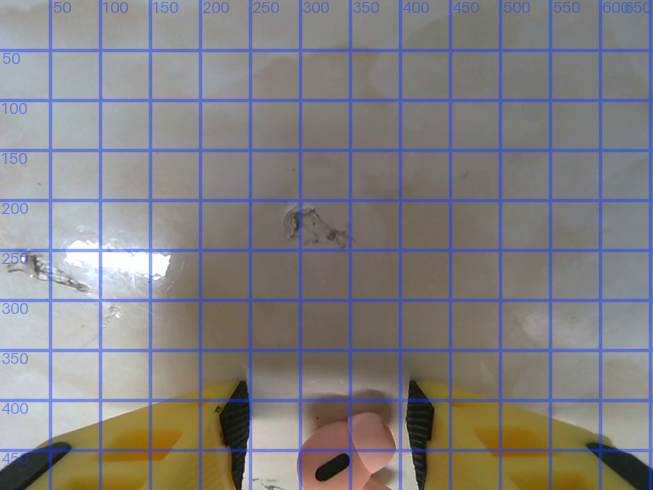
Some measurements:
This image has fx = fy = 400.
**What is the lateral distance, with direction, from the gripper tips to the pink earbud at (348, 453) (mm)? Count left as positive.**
-4

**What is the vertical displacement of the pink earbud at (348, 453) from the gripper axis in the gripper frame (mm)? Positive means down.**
6

